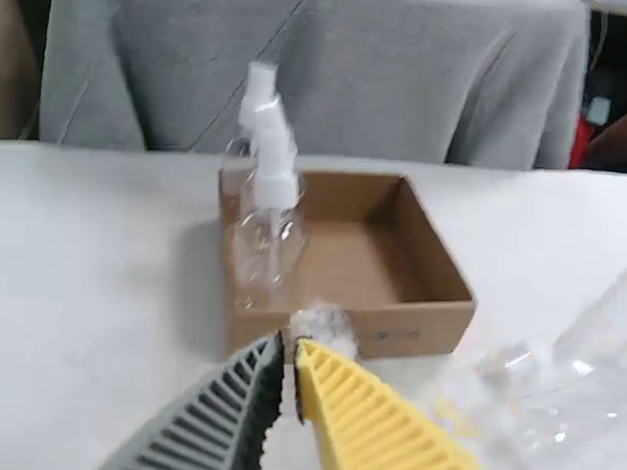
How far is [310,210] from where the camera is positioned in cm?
44.6

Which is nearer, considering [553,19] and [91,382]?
[91,382]

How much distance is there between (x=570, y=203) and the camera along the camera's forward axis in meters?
0.55

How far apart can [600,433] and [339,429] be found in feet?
1.00

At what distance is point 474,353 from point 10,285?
0.33 m

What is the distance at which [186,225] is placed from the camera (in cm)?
43.3

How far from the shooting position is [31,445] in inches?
10.75

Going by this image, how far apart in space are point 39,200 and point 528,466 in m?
0.41

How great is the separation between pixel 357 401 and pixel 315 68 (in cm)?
40.9

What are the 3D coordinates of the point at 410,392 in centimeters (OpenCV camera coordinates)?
(6.3, 10.2, 32.9)

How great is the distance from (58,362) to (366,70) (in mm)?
346

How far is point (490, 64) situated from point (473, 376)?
0.33m

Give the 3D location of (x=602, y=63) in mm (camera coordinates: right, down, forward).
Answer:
(1240, -738, 2179)

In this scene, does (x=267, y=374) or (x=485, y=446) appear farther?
(x=485, y=446)

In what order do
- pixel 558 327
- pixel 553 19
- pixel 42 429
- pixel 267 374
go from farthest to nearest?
pixel 553 19 → pixel 558 327 → pixel 42 429 → pixel 267 374

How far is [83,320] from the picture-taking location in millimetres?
342

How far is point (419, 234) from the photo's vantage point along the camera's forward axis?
15.96 inches

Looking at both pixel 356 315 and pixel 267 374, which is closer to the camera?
pixel 267 374

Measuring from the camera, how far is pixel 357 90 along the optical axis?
488 millimetres

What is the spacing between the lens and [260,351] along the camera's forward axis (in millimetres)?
120

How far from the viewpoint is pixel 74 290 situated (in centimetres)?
36.2

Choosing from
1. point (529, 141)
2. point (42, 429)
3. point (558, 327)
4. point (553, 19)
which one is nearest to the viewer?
point (42, 429)

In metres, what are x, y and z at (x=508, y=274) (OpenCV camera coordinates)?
(0.168, 0.034, 0.438)
